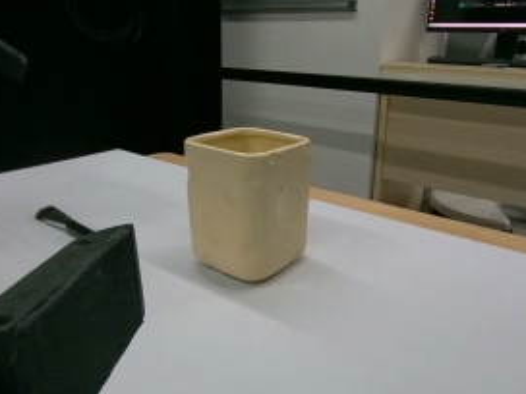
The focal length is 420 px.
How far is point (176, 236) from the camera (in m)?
0.421
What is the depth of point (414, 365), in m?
0.257
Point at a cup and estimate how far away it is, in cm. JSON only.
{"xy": [246, 201], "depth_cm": 30.7}
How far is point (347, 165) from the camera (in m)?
1.661
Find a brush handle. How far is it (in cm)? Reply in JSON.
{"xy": [60, 221], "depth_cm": 42.6}
